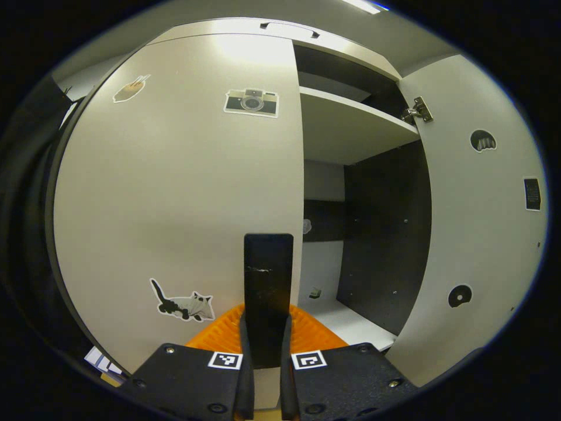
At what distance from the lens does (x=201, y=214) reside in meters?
0.133

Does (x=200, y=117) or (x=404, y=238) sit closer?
(x=200, y=117)

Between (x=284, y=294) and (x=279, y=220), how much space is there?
0.066 m

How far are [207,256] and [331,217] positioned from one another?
418mm

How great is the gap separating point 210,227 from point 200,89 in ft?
0.507

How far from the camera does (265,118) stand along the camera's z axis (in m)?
0.154

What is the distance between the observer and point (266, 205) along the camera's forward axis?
0.149m

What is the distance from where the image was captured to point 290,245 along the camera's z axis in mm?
114

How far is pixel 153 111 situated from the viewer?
12.2cm

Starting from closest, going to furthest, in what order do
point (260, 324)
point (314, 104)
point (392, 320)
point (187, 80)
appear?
point (260, 324)
point (187, 80)
point (314, 104)
point (392, 320)

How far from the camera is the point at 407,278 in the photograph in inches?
10.60

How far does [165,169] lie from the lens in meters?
0.126

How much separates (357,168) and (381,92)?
246 millimetres

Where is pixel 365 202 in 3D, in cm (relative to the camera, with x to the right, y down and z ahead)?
(20.9, -2.3, 42.6)

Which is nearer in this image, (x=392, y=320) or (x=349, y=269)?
(x=392, y=320)

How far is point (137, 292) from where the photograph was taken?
11.1 centimetres

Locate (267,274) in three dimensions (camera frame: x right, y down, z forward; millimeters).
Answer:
(-8, 44, 108)

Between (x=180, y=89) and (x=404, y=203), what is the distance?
0.400 m

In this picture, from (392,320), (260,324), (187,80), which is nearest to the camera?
(260,324)

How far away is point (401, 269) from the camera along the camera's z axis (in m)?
0.290

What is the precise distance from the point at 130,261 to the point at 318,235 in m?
0.445

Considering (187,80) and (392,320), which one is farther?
(392,320)

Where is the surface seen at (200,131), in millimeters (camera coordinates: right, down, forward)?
(-67, -77, 136)
